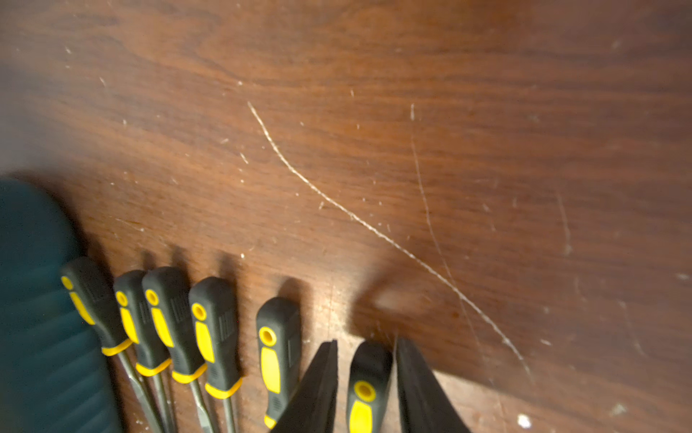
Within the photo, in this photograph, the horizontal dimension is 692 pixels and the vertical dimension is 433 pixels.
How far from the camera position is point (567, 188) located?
7.1cm

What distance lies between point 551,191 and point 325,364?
8.5cm

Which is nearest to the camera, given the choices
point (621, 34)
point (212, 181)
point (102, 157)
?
point (621, 34)

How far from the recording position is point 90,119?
0.429 feet

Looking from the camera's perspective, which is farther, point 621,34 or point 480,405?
point 480,405

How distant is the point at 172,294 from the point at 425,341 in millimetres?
125

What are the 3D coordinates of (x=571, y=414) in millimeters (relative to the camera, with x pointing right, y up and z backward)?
(74, -63, -82)

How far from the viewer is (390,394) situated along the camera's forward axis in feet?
0.340

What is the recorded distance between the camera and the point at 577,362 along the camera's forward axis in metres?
0.079

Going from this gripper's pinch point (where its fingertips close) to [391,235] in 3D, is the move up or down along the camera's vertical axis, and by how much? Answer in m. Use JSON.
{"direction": "up", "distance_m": 0.045}

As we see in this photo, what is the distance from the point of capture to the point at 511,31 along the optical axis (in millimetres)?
68

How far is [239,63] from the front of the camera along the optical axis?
0.316 feet

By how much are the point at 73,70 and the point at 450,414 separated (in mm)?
219

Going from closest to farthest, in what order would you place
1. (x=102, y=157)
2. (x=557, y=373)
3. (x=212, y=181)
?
(x=557, y=373)
(x=212, y=181)
(x=102, y=157)

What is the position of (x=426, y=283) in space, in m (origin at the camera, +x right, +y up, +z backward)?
(0.027, -0.022, -0.090)

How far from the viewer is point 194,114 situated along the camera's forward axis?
0.108 m

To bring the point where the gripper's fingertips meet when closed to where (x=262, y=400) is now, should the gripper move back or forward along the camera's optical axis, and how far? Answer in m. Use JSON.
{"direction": "forward", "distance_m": 0.037}

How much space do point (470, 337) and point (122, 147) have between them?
18.5cm

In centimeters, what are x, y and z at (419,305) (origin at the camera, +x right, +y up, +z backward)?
(2.5, -3.1, -9.2)

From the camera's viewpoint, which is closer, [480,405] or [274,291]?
[480,405]

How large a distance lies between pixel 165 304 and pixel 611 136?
0.185 metres

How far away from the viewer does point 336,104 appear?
3.44 inches

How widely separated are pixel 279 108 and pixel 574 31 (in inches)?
3.65

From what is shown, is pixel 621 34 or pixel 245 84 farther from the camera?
pixel 245 84

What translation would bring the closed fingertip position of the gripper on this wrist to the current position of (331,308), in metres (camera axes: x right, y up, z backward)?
(-0.015, 0.015, -0.010)

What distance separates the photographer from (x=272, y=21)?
0.292 ft

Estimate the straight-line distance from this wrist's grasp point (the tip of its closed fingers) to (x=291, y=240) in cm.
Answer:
5.4
